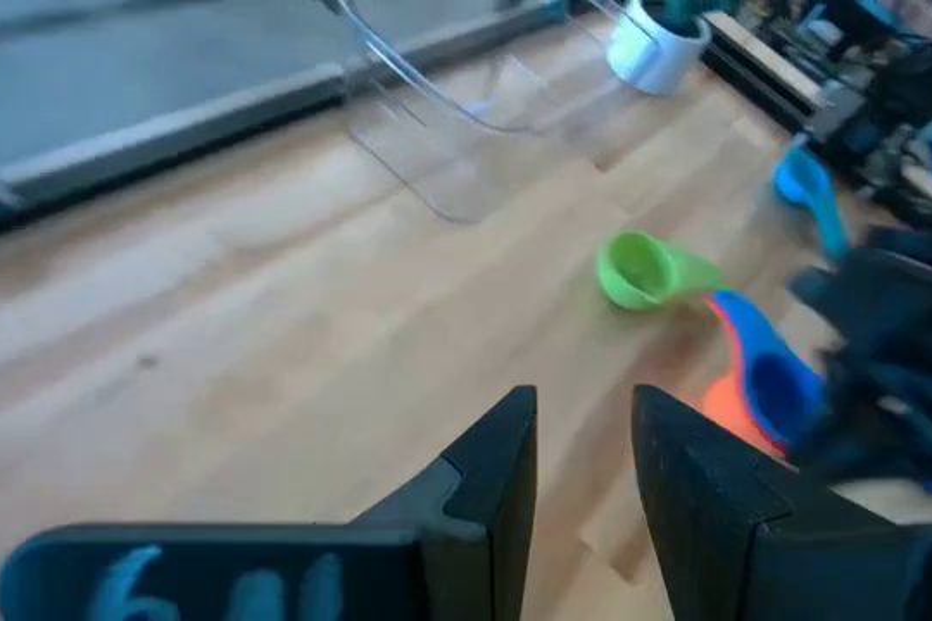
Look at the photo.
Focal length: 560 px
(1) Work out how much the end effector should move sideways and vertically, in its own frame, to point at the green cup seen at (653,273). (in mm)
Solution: Move the gripper 84 millimeters right and 72 millimeters down.
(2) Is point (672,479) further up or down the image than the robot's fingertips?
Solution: In the image, point (672,479) appears further down.
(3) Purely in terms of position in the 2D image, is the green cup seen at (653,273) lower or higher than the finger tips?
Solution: The green cup seen at (653,273) is higher in the 2D image.
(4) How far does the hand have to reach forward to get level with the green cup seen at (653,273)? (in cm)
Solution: Around 35.9 centimeters to go.
